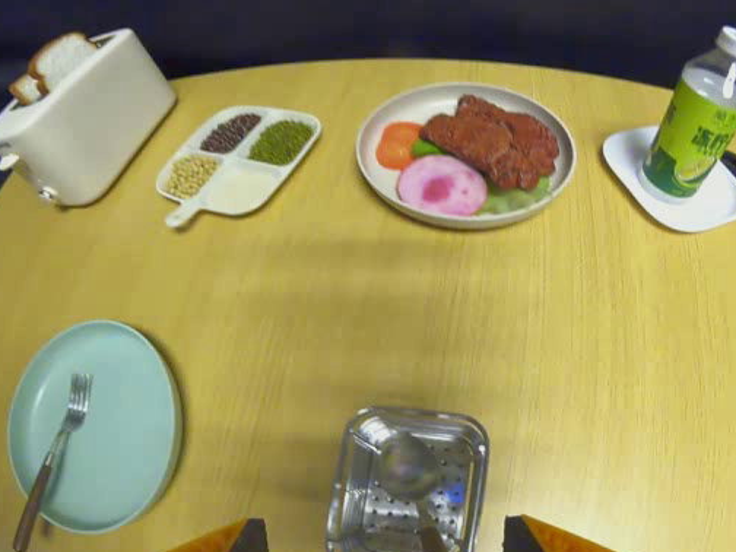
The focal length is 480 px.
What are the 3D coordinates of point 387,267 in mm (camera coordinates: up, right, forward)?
(8, 16, 404)

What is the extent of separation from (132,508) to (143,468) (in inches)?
1.62

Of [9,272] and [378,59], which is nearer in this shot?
[9,272]

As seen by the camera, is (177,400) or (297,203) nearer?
(177,400)

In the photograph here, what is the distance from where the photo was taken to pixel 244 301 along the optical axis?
0.407 meters

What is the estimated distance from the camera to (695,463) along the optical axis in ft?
0.877

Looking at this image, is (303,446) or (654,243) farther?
(654,243)

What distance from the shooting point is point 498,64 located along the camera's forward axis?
1.841 feet

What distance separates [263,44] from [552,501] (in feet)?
2.427

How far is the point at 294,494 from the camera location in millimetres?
309

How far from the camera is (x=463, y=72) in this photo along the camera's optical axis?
558 mm

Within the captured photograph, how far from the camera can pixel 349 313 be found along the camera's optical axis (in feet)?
1.262

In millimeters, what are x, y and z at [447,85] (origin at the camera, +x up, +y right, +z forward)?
(246, 84, 489)

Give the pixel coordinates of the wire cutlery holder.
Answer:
(362, 532)

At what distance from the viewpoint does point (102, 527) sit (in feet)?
0.958

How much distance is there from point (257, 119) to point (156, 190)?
0.151 m

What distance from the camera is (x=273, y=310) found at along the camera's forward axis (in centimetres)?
39.8

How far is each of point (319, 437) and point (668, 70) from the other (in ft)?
2.370

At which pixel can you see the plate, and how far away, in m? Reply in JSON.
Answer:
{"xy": [129, 444], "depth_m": 0.343}
